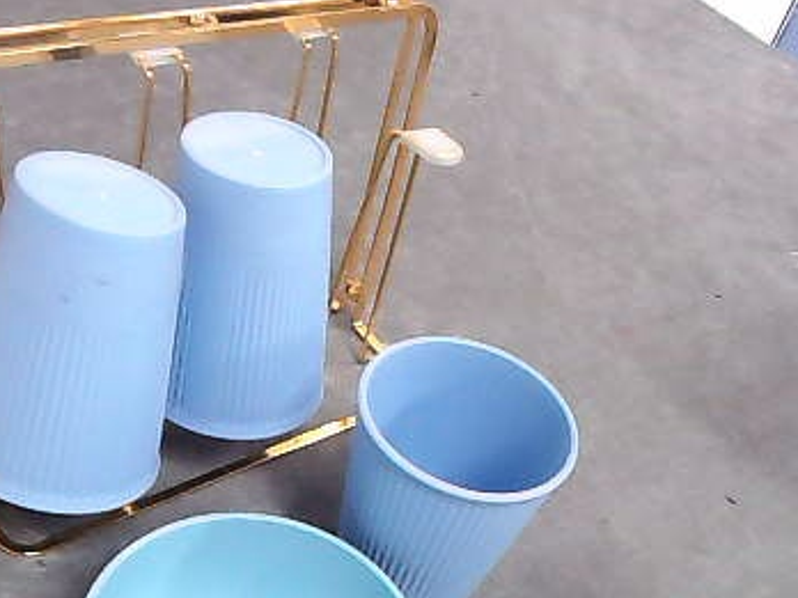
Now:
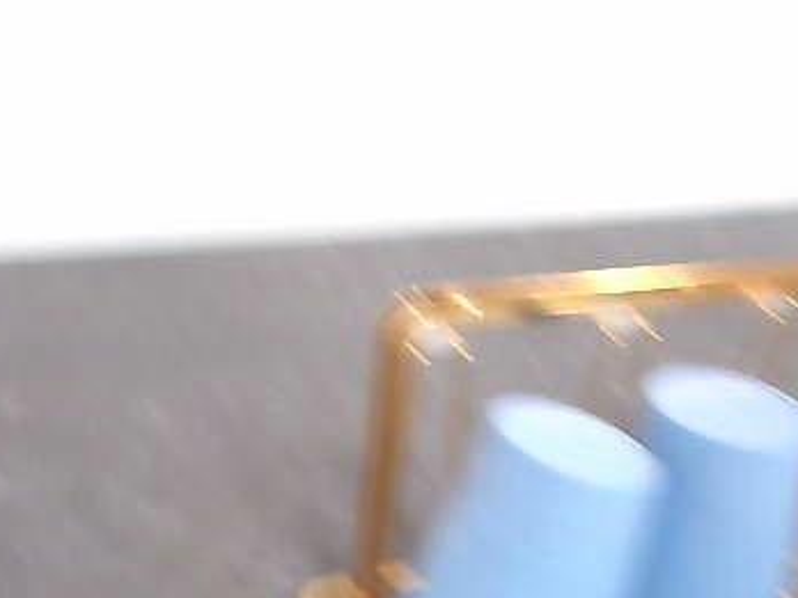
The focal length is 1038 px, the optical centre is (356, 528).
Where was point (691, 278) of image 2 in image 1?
[212, 14]
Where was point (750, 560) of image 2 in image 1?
[287, 295]
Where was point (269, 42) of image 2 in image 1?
out of view
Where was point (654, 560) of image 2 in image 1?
[202, 303]
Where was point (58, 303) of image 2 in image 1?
out of view
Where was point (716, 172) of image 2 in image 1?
out of view
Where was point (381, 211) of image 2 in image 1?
out of view
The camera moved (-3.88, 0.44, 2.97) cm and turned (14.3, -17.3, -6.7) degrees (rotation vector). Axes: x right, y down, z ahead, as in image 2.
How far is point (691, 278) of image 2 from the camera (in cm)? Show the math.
Match in image 1: (212, 14)
Lens distortion: small
With the camera's turn undone = (212, 14) rotated by (-14.3, 17.3, 6.7) degrees = (570, 309)
Shift in x = 570 - 691 = -121 px
Pixels from centre = 570 - 356 = 214 px
Depth = (focal length * move right - pixels from centre * move ahead) / shift = (1038 * (-3.88) - 214 * 2.97) / (-121) = (-4027.44 - 635.58) / (-121) = -4663.02 / (-121) = 38.5 cm
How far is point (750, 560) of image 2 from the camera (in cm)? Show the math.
Match in image 1: (287, 295)
Lens distortion: small
With the camera's turn undone = (287, 295) rotated by (-14.3, 17.3, 6.7) degrees = (617, 569)
Shift in x = 617 - 750 = -133 px
Pixels from centre = 617 - 356 = 261 px
Depth = (focal length * move right - pixels from centre * move ahead) / shift = (1038 * (-3.88) - 261 * 2.97) / (-133) = (-4027.44 - 775.17) / (-133) = -4802.61 / (-133) = 36.1 cm
